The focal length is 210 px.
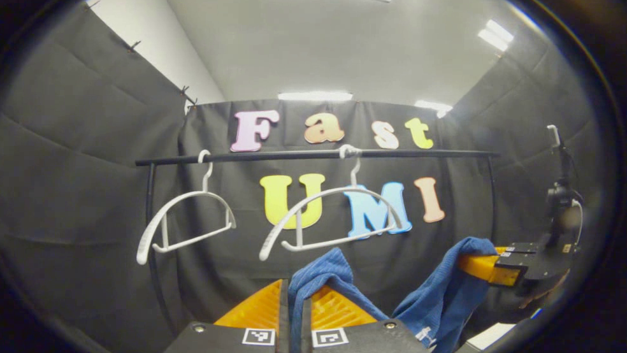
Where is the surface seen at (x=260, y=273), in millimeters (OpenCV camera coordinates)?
(-227, 502, 803)

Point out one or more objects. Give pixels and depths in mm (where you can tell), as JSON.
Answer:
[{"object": "black rail", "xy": [315, 155], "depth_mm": 405}, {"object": "white tag", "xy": [424, 334]}, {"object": "blue garment", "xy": [327, 270], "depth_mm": 129}]

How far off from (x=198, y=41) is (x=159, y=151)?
164.3cm

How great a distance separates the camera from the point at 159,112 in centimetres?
86.4

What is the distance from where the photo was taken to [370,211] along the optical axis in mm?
1013

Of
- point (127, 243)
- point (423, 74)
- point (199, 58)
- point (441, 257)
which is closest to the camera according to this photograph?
point (127, 243)

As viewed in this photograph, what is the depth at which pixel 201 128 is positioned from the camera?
1.11 m

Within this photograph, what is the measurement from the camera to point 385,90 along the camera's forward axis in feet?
8.90

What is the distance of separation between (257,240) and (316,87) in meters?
2.57

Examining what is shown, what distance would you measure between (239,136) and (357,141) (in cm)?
72.0

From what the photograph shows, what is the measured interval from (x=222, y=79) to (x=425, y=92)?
3079mm

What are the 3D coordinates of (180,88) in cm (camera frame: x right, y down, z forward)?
(-94.6, -73.9, 112.0)

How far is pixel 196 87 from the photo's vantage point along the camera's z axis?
169.5 centimetres

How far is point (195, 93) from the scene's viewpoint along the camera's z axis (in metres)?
1.68

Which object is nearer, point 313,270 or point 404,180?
point 313,270

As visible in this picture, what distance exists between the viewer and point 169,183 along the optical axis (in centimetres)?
88.7

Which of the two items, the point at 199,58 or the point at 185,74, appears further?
the point at 199,58

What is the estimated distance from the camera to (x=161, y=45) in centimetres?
90.8
